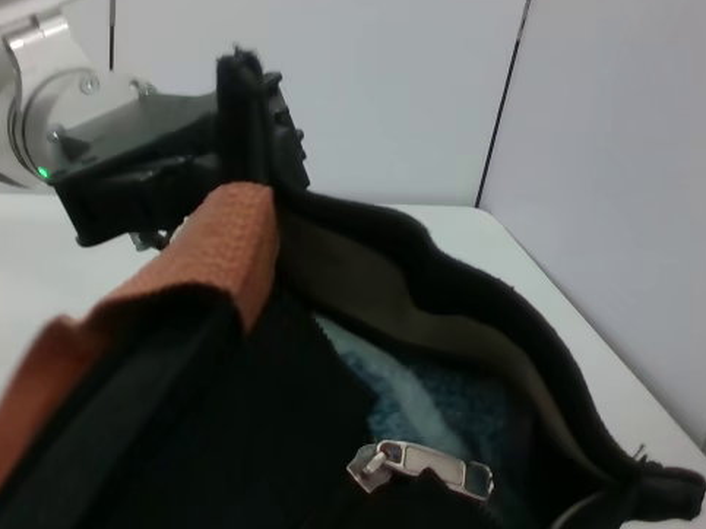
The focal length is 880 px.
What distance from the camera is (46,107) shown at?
358 millimetres

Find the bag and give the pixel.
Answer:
[198, 482]

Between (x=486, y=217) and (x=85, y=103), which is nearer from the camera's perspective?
(x=85, y=103)

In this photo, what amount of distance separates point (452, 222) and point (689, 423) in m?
0.335

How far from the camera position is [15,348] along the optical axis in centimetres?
62.8

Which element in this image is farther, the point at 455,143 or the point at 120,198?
the point at 455,143

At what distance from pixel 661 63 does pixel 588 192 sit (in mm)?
138

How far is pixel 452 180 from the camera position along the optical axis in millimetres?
965

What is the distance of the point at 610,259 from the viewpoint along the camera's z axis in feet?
2.522

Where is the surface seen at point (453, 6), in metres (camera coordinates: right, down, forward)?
(0.097, -0.250, 0.859)

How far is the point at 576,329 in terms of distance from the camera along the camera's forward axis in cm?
78.2

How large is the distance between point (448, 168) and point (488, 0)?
0.180 m

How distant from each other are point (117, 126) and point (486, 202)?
2.217ft

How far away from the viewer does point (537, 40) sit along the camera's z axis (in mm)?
868

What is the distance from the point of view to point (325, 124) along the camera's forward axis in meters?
0.890

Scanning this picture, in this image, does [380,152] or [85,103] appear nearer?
[85,103]

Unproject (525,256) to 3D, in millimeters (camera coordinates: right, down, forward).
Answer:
(172, -8, 891)

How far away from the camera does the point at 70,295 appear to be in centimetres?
69.9
